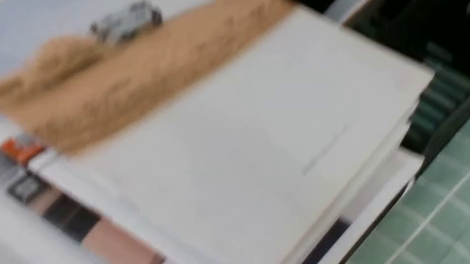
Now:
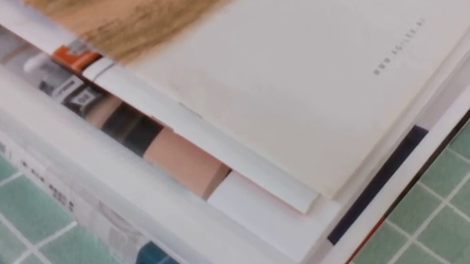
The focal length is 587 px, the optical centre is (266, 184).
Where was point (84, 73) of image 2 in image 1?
[29, 164]
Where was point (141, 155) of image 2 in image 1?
[79, 243]
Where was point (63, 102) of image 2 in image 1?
[7, 191]
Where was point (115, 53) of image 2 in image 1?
[60, 146]
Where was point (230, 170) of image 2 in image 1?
[163, 260]
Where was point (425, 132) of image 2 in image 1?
[346, 221]
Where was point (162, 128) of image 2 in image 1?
[99, 218]
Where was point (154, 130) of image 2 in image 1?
[92, 220]
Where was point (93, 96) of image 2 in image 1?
[35, 186]
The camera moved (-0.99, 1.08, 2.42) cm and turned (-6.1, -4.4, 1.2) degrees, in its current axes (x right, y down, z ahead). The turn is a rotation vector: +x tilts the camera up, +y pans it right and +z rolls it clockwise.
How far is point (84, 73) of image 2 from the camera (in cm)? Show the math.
Match in image 1: (29, 164)
Lens distortion: small
Without the rotation = (29, 164) rotated by (6.1, 4.4, -1.2) degrees = (77, 107)
Parallax in y = 107 - 73 = 34 px
Pixels from centre = 107 - 184 = -77 px
Depth = (focal length * move down - pixels from centre * move ahead) / parallax = (587 * 1.08 - (-77) * 2.42) / 34 = (633.96 - (-186.34)) / 34 = 820.3 / 34 = 24.1 cm
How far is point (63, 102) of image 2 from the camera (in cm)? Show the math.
Match in image 1: (7, 191)
Lens distortion: small
Without the rotation = (7, 191) rotated by (6.1, 4.4, -1.2) degrees = (58, 134)
Parallax in y = 134 - 102 = 32 px
Pixels from centre = 134 - 184 = -50 px
Depth = (focal length * move down - pixels from centre * move ahead) / parallax = (587 * 1.08 - (-50) * 2.42) / 32 = (633.96 - (-121)) / 32 = 754.96 / 32 = 23.6 cm
